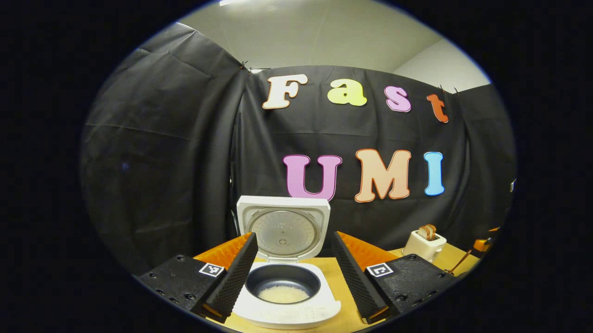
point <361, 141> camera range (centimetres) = 65.8
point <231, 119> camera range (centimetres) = 72.4
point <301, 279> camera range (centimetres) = 33.1
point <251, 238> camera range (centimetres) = 12.6
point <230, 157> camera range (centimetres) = 72.6
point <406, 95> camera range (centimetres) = 61.4
